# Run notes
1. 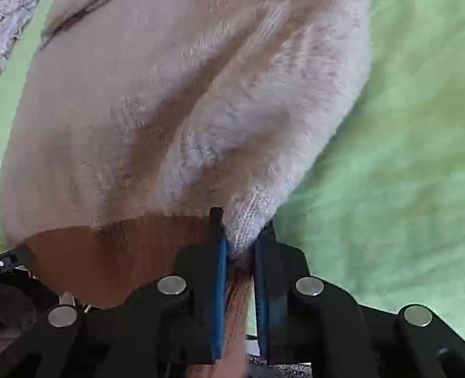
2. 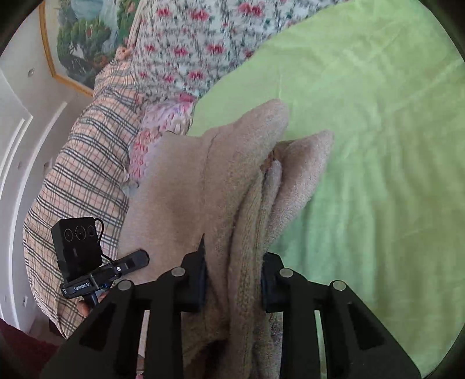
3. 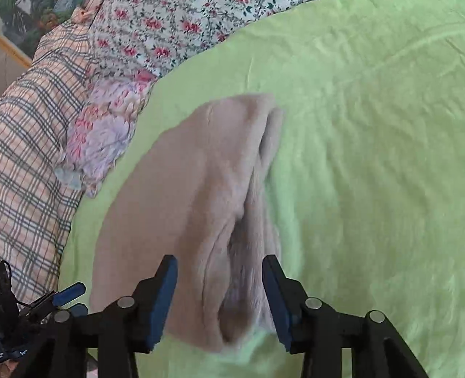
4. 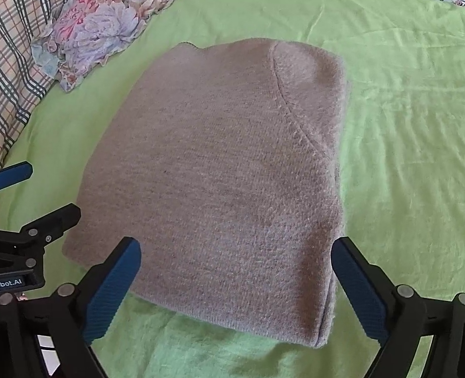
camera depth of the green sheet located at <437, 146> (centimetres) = 18.0
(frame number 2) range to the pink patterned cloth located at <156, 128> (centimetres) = 59.2
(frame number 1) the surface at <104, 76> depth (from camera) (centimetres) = 28.7
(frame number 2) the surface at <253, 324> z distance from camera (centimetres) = 6.8
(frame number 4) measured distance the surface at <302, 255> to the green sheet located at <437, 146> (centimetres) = 18.4
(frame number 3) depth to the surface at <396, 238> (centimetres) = 12.0
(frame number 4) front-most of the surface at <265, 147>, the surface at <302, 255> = surface at <302, 255>
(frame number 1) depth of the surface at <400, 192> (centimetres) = 9.7
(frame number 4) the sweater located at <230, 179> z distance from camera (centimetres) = 16.6
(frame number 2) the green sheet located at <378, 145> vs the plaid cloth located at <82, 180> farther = plaid cloth
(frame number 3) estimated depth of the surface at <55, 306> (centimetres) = 20.3
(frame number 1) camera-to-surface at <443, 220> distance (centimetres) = 8.8
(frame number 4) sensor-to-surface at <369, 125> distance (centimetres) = 21.8
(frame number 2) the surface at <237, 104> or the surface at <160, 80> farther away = surface at <160, 80>
